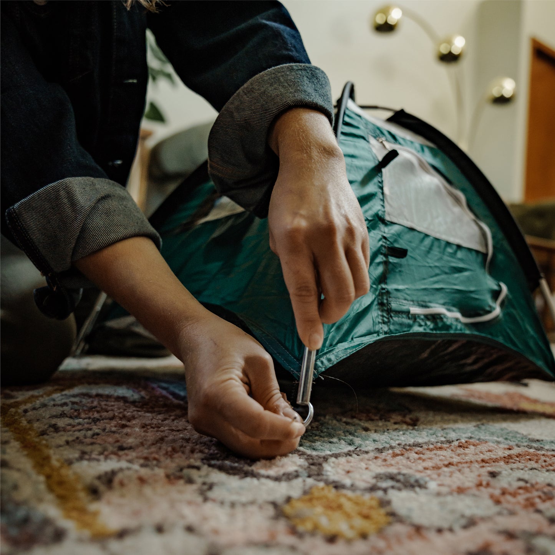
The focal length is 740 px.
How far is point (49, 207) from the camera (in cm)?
61.0
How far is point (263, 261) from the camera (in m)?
0.688
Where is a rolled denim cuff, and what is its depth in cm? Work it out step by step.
Location: (75, 222)
Edges: (12, 234), (139, 210)
Size in pixels = √((139 - 12)² + (234 - 210)²) = 129 px
Real size ≈ 10.6 cm
Depth = focal length × real size / size in pixels = 740 × 10.6 / 129 = 60.8 cm
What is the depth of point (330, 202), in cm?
53.4
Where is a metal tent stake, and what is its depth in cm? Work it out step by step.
Location: (306, 383)
Edges: (305, 426), (307, 347)
Size in pixels = √((307 - 305)² + (426 - 347)²) = 79 px
Real size ≈ 6.1 cm
Depth = focal length × real size / size in pixels = 740 × 6.1 / 79 = 57.1 cm
